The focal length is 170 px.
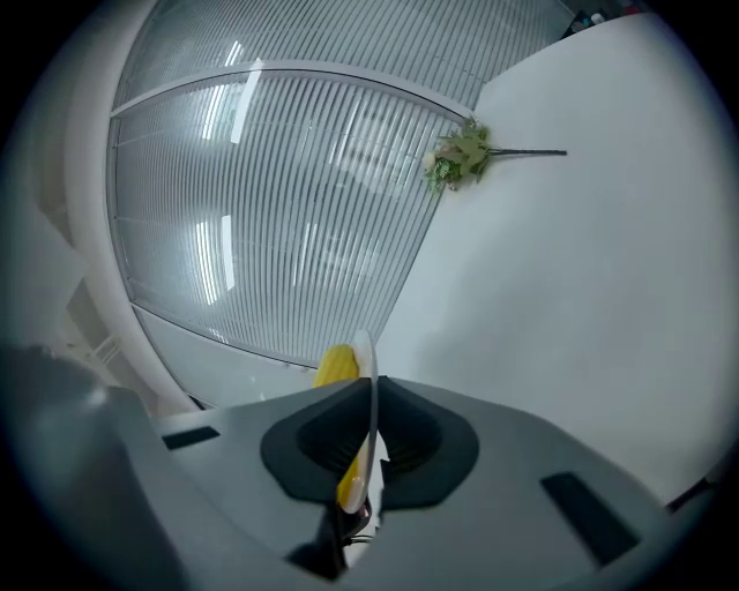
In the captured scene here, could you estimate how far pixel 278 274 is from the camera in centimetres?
56.0

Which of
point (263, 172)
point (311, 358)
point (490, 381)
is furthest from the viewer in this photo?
point (311, 358)

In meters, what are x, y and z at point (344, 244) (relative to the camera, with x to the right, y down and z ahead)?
(-0.084, -0.150, 0.524)

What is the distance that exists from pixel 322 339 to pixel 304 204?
0.53 m

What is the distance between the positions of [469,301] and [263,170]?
0.61 metres

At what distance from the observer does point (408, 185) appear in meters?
0.44

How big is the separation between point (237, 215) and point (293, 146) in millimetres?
276

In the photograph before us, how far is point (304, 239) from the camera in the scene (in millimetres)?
508

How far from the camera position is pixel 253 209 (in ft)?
1.47

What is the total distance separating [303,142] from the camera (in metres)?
0.37

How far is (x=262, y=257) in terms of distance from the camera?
526mm

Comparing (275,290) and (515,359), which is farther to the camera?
(275,290)

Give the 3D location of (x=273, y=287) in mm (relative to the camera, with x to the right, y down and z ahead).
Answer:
(-358, -16, 585)

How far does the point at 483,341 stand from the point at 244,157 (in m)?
0.72

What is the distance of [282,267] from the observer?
0.55 m

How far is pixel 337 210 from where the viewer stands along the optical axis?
0.47m

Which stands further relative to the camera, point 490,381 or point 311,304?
point 311,304

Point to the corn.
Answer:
[337,365]
